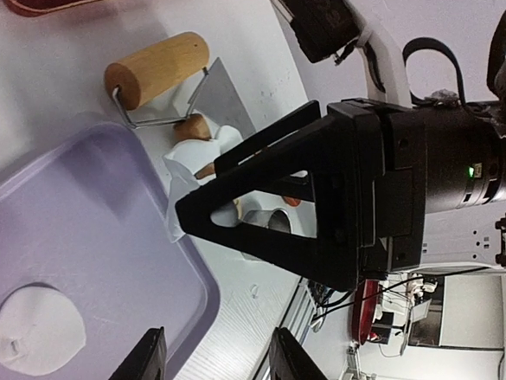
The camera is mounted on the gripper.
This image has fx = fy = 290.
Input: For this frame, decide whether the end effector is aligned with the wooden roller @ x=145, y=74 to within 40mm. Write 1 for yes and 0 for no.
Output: 0
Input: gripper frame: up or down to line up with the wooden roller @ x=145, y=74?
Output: up
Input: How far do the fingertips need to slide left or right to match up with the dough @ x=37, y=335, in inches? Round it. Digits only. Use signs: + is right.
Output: -5
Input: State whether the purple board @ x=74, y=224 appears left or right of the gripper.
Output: left
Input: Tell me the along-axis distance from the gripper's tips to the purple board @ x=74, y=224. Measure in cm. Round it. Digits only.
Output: 10
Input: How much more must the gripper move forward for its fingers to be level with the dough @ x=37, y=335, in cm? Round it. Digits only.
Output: 4
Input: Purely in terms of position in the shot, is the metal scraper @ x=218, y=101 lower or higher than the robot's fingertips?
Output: higher
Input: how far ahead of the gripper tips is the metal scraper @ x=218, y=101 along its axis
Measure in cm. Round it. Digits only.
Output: 27
